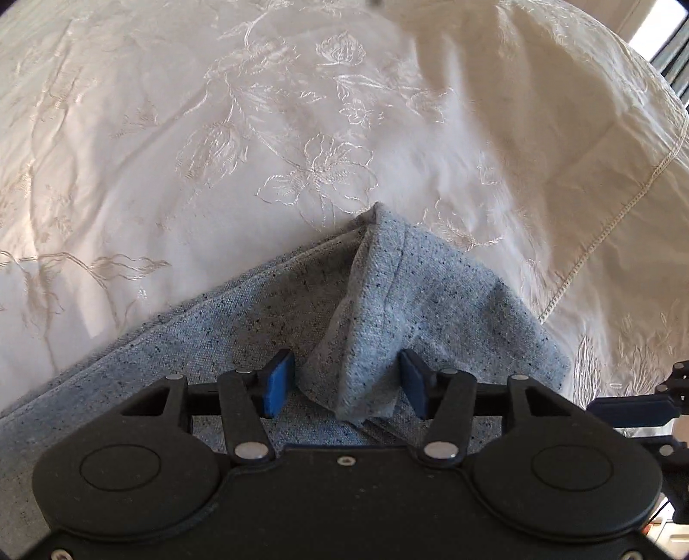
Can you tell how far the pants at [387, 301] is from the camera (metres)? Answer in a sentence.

Measured from the camera, the pants at [387, 301] is 0.135 m away.

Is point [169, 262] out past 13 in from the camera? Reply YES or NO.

NO

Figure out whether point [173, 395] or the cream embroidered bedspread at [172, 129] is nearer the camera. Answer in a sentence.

Of the cream embroidered bedspread at [172, 129] and point [173, 395], the lower depth value goes to point [173, 395].

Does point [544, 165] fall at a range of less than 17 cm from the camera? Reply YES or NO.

NO

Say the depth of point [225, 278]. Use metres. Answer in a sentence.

The distance from the camera to point [225, 278] is 0.170 m.

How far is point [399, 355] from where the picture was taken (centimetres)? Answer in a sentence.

From the viewpoint of this photo, point [399, 355] is 13.5 cm away.

